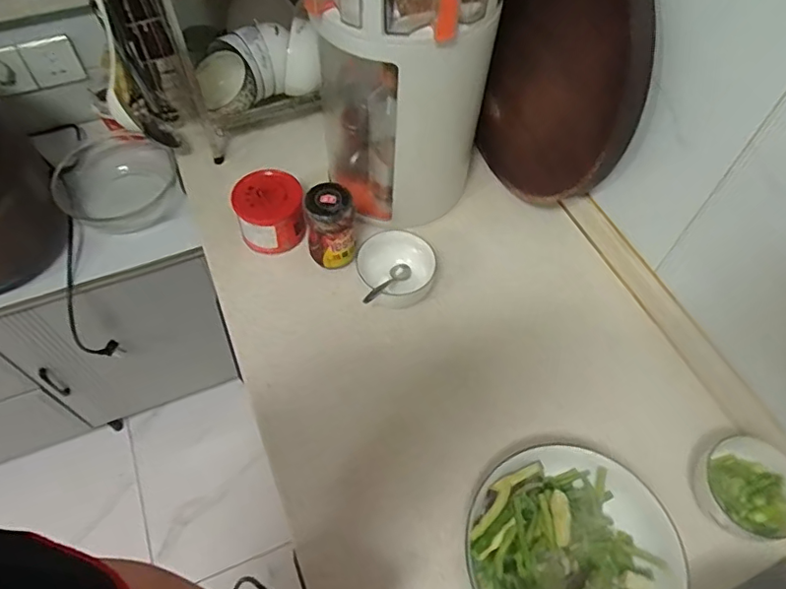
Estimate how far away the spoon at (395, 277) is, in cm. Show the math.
Edges: (362, 300), (411, 269)
Physical size across the line of sight ≈ 7.7 cm
Size in pixels = √((411 − 362)² + (300 − 269)²) = 58 px
Focal length ≈ 550 px
Distance from the camera = focal length × physical size ÷ size in pixels = 550 × 7.7 ÷ 58 = 73.0 cm
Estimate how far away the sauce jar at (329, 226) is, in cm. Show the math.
Edges: (326, 182), (336, 269)
Physical size across the line of sight ≈ 12.2 cm
Size in pixels = √((336 − 326)² + (269 − 182)²) = 88 px
Distance from the camera = focal length × physical size ÷ size in pixels = 550 × 12.2 ÷ 88 = 76.2 cm
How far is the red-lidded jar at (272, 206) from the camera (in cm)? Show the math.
Edges: (267, 169), (267, 254)
Physical size across the line of sight ≈ 12.3 cm
Size in pixels = 254 − 169 = 85 px
Distance from the camera = focal length × physical size ÷ size in pixels = 550 × 12.3 ÷ 85 = 79.6 cm
